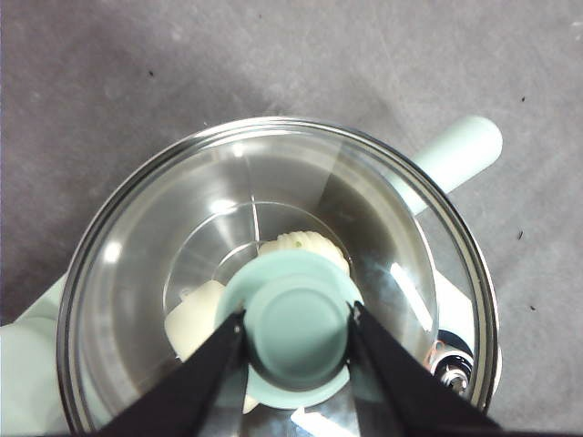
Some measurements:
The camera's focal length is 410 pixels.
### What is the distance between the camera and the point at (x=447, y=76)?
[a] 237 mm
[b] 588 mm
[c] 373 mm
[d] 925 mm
[c] 373 mm

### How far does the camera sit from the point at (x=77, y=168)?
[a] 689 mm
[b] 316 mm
[b] 316 mm

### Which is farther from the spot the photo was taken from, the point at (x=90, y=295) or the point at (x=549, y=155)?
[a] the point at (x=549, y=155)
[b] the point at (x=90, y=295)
[a] the point at (x=549, y=155)

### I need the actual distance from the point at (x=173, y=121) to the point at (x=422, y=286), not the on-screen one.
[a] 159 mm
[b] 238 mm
[b] 238 mm

